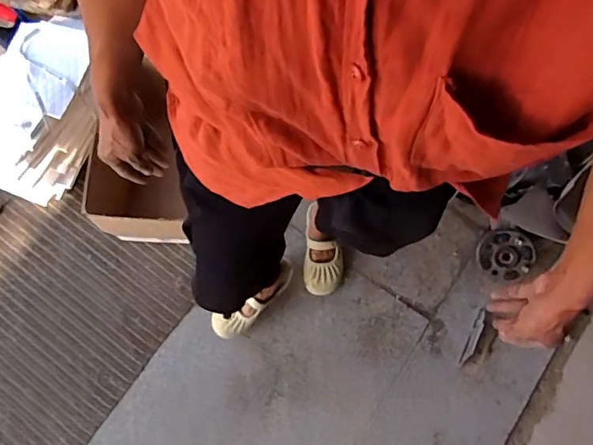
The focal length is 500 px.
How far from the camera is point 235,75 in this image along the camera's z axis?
295mm

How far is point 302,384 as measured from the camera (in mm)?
1238

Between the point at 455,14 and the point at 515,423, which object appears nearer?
the point at 455,14

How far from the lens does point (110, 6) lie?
1.473ft

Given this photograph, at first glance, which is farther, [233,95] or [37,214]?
[37,214]

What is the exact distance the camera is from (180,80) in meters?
0.433

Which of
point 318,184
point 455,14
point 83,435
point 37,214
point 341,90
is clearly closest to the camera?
point 455,14

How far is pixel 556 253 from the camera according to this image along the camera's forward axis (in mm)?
1315

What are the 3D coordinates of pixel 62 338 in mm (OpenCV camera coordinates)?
(-590, 294, 1256)

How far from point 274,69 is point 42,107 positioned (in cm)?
103.0

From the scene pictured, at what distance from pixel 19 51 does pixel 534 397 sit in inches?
59.16

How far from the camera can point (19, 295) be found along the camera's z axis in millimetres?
1279

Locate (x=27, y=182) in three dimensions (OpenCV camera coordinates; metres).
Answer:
(-0.637, -0.095, 1.180)

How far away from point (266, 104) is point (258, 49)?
0.050m

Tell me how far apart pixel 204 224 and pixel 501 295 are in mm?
388

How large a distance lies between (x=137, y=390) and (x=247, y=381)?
26.9 cm

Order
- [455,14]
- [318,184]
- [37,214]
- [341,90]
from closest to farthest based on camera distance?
1. [455,14]
2. [341,90]
3. [318,184]
4. [37,214]

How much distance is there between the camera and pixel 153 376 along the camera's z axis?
1229 mm

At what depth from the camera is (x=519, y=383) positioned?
1241 millimetres

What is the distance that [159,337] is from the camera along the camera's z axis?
1.256 metres

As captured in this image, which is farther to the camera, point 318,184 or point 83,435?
point 83,435

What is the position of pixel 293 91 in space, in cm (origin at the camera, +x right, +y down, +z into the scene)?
(-0.2, -7.9, 30.4)

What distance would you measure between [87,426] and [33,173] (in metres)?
0.616
